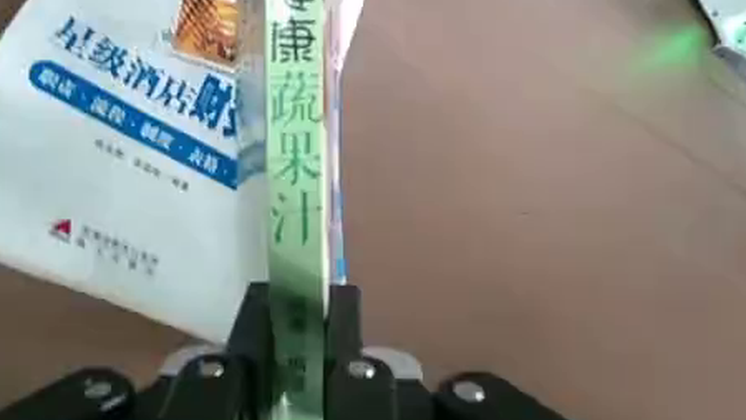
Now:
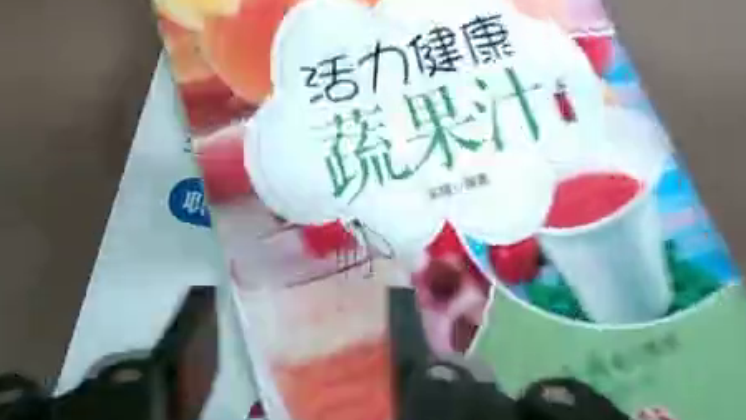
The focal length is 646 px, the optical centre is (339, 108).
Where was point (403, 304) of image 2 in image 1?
on the gripper
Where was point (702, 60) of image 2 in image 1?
[418, 107]
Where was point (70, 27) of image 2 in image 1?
out of view
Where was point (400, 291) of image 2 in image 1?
on the gripper
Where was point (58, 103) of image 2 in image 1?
out of view
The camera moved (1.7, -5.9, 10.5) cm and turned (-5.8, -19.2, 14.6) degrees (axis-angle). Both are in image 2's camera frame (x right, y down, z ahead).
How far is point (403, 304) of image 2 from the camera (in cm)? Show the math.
Same point in image 1: it moves with the camera, so can't triangulate
Estimated depth ~ 13.7 cm
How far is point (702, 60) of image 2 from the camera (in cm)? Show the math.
Same point in image 1: (418, 107)
Lens distortion: small
Without the rotation = (418, 107) rotated by (5.8, 19.2, -14.6) degrees = (643, -14)
Disparity in y = -14 - 60 = -74 px
Pixels from centre = -14 - 108 = -122 px
Depth = (focal length * move down - pixels from centre * move ahead) / disparity = (646 * (-5.9) - (-122) * 10.5) / (-74) = (-3811.4 - (-1281)) / (-74) = -2530.4 / (-74) = 34.2 cm
